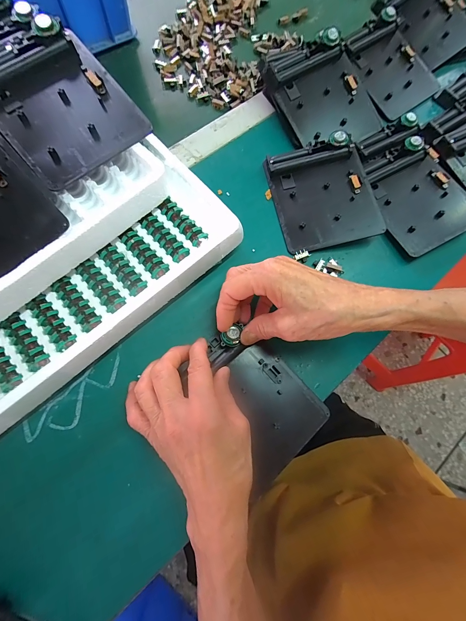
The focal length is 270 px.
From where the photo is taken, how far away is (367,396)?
1017 mm

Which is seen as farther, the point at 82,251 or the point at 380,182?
the point at 380,182

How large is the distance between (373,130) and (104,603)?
0.555 metres

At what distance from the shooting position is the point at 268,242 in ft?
0.994

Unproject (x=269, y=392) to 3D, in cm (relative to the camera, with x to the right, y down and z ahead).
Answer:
(3.5, 8.0, 25.7)

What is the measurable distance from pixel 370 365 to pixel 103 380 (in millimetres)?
929

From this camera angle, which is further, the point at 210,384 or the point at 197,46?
the point at 197,46

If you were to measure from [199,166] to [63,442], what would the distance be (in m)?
0.328

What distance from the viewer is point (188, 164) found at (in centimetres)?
32.6

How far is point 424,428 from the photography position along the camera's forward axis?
3.295 ft

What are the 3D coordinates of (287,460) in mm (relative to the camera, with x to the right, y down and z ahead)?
(49, 135, 239)

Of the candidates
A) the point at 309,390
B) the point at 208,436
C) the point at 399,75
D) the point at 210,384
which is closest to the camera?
the point at 208,436

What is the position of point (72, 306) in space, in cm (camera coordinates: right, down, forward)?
(-14.3, -0.4, 23.7)

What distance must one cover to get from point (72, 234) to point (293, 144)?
0.284 m

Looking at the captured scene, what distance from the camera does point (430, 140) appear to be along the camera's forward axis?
350 millimetres

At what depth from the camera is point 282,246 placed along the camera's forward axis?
301 millimetres

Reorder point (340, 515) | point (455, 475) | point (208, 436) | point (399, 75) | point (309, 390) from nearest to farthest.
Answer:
point (208, 436), point (309, 390), point (340, 515), point (399, 75), point (455, 475)

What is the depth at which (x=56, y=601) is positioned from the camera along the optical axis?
206 millimetres

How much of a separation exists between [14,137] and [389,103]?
454mm

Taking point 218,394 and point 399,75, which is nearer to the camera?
point 218,394

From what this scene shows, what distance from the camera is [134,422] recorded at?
0.748ft

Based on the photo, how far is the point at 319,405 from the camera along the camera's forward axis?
256 mm

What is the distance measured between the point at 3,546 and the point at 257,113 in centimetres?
52.8
